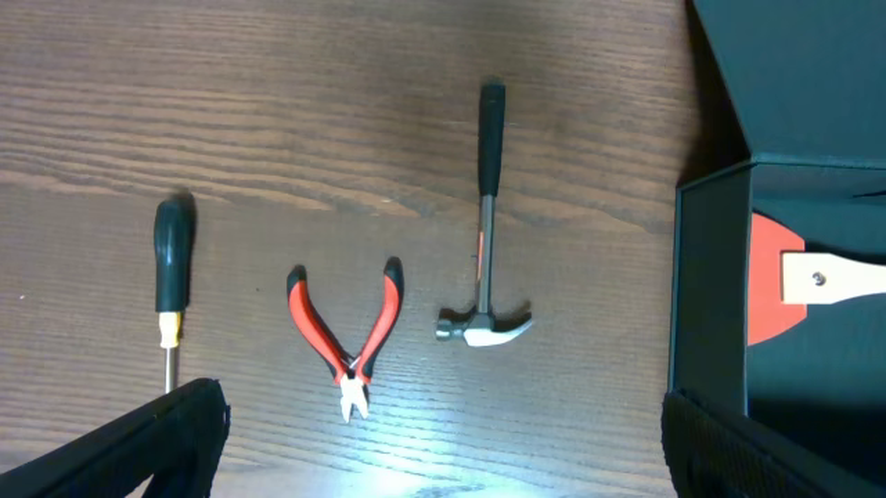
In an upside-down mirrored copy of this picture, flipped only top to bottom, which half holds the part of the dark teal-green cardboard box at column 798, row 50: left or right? Right
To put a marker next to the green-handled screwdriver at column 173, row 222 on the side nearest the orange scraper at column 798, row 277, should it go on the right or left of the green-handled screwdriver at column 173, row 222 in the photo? Right
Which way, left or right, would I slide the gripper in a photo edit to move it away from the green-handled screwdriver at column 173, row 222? Right
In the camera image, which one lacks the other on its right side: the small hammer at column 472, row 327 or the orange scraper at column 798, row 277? The orange scraper
